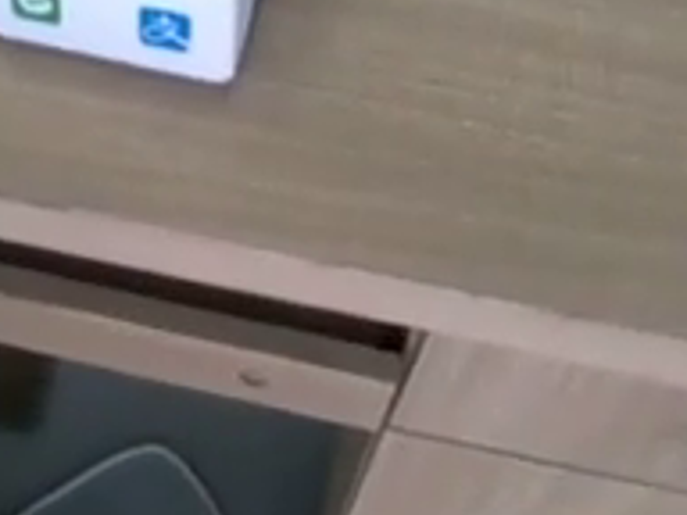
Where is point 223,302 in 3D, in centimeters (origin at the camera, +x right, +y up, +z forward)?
(-5.0, -1.8, 48.0)

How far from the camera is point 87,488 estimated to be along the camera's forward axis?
107.6 centimetres

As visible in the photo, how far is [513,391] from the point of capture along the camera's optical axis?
47.1 centimetres

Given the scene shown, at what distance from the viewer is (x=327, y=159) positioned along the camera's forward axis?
0.403 m

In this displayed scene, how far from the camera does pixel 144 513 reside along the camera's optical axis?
1.073 m

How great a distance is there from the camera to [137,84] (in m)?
0.408

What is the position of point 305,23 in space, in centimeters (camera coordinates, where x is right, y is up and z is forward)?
(-1.5, 8.7, 43.3)

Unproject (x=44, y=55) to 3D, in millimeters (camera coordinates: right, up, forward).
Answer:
(-107, 73, 408)

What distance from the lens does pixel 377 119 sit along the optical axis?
0.415 m

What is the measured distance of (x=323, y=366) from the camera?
47.4 cm

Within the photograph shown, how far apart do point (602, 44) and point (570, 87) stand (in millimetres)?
26

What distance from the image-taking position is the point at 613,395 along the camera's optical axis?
0.459 metres

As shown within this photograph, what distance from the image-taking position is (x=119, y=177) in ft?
1.271

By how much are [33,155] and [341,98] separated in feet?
0.361
